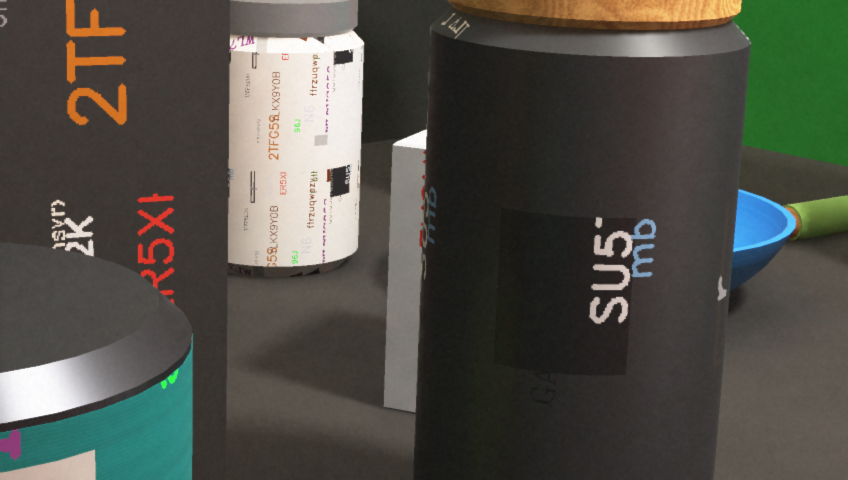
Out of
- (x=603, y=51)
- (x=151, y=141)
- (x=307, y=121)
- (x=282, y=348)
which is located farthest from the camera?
(x=307, y=121)

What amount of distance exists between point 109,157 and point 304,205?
0.275 metres

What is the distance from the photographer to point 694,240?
0.375 m

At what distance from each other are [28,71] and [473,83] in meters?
0.095

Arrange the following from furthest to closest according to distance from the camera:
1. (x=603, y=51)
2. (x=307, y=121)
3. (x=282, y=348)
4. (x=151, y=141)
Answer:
(x=307, y=121) → (x=282, y=348) → (x=151, y=141) → (x=603, y=51)

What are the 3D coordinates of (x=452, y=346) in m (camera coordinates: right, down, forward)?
(0.006, 0.024, 0.388)

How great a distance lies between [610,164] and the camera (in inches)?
14.28

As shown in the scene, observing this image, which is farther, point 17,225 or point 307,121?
point 307,121

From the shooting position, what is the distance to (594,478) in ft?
1.249

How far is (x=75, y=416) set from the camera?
0.182 m

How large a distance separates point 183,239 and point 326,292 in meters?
0.256

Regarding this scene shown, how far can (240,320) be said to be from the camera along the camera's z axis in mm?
607

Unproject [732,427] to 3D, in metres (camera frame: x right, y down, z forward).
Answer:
(0.094, 0.057, 0.521)

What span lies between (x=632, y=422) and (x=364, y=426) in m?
0.146

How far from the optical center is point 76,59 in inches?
14.54

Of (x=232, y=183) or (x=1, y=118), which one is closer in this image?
(x=1, y=118)

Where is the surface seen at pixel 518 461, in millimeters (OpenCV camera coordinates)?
(21, 49, 382)

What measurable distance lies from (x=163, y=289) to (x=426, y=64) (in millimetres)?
634

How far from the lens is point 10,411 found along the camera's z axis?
0.584ft

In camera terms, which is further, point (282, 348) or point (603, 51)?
point (282, 348)

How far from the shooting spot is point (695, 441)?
0.392 metres

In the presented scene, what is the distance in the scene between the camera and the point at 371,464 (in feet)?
1.578

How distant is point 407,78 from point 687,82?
0.646 meters
